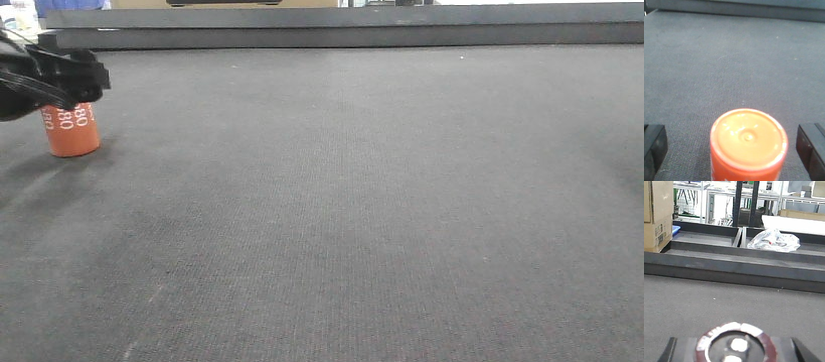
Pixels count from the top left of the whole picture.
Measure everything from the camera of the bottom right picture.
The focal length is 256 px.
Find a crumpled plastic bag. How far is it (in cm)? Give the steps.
Pixel: (774, 240)
Edges: (753, 237), (799, 242)
Apparent size = √((799 - 753)² + (242 - 237)²) = 46 px
Physical size ≈ 26.7 cm
Depth = focal length · physical size / apparent size = 256 · 26.7 / 46 = 148.6 cm
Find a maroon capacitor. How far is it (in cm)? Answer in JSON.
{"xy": [735, 353], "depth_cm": 9.0}
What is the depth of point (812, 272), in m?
0.78
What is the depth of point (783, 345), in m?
0.10
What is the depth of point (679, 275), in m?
0.81
